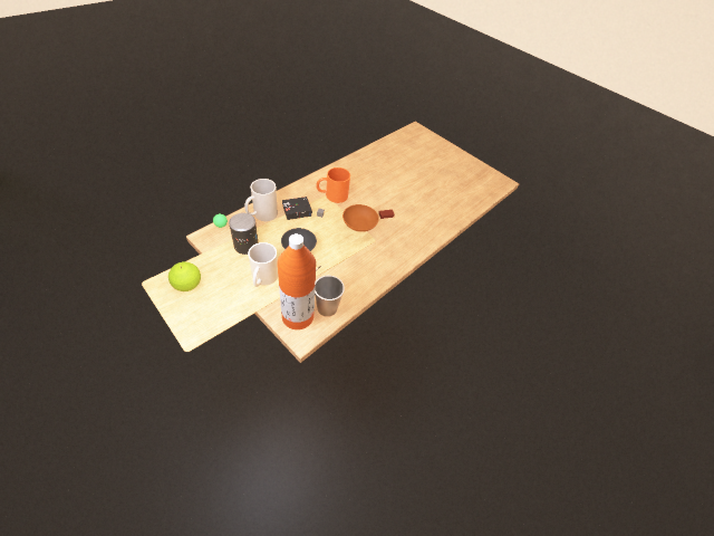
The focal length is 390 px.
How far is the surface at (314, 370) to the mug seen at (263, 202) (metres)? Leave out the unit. 0.94
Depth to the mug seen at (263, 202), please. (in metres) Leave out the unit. 1.21
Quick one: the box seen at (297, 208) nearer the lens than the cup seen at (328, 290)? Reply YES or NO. NO
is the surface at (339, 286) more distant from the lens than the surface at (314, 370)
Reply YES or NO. NO
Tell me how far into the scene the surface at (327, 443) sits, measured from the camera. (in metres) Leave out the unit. 1.64
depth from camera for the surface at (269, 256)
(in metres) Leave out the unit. 1.12
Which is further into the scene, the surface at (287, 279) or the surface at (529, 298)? surface at (529, 298)
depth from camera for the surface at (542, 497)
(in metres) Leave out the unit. 1.60
